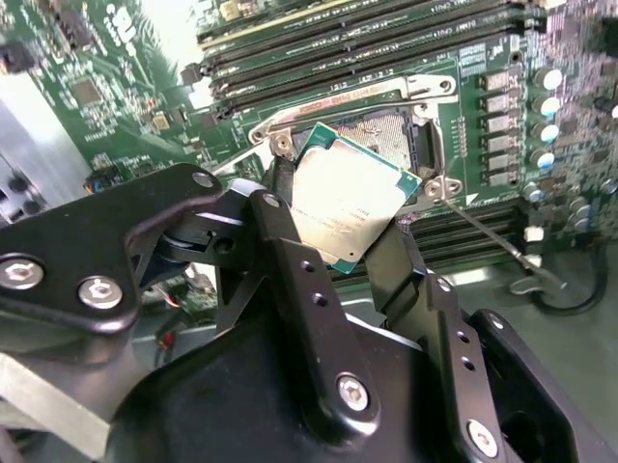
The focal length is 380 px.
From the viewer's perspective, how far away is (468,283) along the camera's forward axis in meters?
0.242

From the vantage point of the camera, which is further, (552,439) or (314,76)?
(314,76)

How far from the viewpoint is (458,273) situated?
0.806ft

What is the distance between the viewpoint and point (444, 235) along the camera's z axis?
22.6 cm

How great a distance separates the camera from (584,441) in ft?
0.267

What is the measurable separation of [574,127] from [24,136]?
0.294 meters

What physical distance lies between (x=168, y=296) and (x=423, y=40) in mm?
202

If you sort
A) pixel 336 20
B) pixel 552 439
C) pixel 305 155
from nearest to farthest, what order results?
1. pixel 552 439
2. pixel 305 155
3. pixel 336 20

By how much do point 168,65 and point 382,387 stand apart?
6.67 inches

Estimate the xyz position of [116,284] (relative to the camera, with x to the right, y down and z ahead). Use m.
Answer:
(-0.032, 0.009, 0.064)

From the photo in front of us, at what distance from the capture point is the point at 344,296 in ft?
0.836

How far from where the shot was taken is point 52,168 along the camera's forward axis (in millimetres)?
224

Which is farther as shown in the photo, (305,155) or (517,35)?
(517,35)

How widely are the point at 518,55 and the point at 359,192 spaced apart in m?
0.103

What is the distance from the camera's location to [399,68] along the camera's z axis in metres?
0.175

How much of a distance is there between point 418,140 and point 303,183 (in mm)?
83

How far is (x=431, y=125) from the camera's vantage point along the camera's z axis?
7.44 inches

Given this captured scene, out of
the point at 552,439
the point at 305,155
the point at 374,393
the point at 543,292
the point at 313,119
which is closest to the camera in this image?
the point at 374,393

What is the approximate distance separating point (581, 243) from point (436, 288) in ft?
0.562

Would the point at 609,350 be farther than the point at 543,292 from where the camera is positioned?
No

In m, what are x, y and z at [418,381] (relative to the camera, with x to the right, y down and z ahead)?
(0.024, 0.033, 0.082)

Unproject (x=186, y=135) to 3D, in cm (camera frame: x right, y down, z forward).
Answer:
(-6.2, -4.8, 19.7)

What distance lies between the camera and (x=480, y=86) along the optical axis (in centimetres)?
17.8
